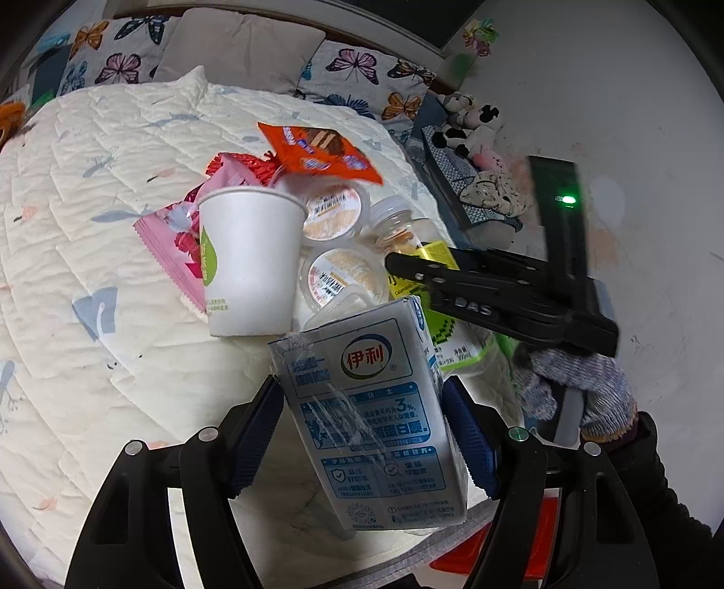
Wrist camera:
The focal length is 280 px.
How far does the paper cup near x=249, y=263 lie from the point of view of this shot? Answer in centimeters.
14.4 cm.
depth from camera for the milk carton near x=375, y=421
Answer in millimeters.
98 mm.
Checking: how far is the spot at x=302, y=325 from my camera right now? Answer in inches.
8.3 in.
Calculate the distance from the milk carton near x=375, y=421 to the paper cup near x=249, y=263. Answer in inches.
4.1 in.
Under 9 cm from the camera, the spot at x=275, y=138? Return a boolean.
False
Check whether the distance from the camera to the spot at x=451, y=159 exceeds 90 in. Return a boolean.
False
